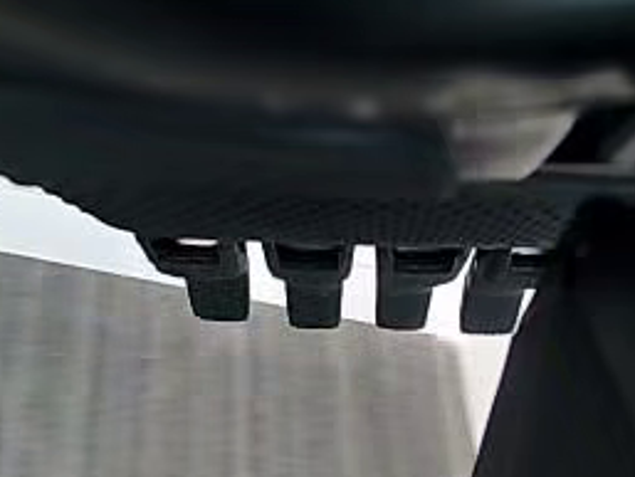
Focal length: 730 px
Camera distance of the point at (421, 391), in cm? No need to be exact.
The depth is 82 cm.

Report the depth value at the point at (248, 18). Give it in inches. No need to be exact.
It's roughly 2 in from the lens.

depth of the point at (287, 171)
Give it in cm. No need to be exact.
6 cm or so.

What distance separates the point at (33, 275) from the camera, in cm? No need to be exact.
I'd estimate 76 cm.

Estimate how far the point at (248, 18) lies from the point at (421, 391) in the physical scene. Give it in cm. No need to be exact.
Roughly 80 cm.

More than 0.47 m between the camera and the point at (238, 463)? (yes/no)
yes

